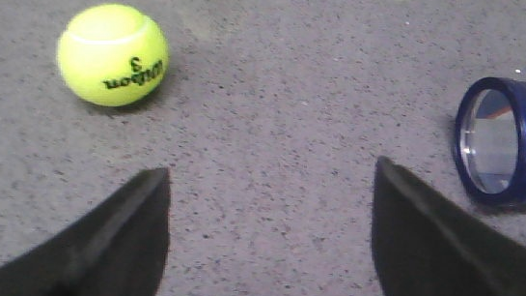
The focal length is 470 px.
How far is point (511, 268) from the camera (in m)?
0.071
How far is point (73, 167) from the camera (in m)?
0.293
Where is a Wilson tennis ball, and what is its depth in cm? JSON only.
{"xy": [112, 57], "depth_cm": 28.7}
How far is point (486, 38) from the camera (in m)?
0.428
